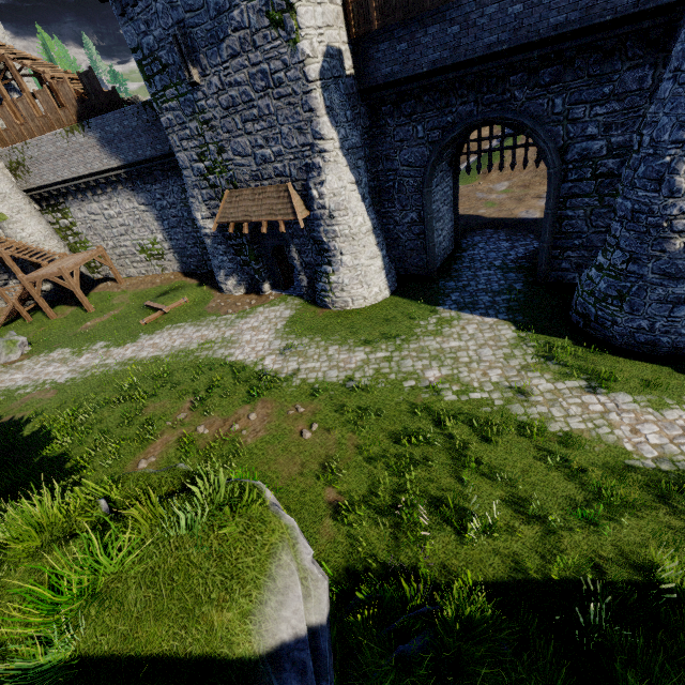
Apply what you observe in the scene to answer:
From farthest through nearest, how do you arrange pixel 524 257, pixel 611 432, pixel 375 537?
pixel 524 257, pixel 611 432, pixel 375 537

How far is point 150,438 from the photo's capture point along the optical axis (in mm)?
11969

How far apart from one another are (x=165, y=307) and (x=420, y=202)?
50.8 feet

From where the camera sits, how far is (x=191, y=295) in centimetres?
2217

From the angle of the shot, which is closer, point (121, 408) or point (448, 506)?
point (448, 506)

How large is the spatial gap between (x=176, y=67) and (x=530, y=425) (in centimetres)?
1948

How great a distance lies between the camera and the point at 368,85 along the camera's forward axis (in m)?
13.7

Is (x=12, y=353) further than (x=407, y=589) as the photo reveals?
Yes

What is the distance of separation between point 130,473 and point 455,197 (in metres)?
18.9

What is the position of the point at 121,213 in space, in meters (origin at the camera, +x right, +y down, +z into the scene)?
(-15.59, -9.10, 24.16)

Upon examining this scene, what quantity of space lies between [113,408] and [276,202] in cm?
1114

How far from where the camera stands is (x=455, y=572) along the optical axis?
687 cm

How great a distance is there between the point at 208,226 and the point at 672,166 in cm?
1942

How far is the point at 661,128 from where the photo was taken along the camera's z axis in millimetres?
8383

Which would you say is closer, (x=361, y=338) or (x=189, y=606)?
(x=189, y=606)

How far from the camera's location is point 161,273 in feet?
86.9

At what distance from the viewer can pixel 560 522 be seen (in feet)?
23.6

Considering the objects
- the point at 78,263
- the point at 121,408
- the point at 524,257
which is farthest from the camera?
the point at 78,263

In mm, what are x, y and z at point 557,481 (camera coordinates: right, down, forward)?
(4964, 3206, 7922)

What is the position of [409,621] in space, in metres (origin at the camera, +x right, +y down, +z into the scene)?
(1.13, 4.69, 5.76)

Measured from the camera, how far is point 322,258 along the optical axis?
16.2 meters

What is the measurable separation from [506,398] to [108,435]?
13.9 meters

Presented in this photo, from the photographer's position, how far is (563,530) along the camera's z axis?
708 cm
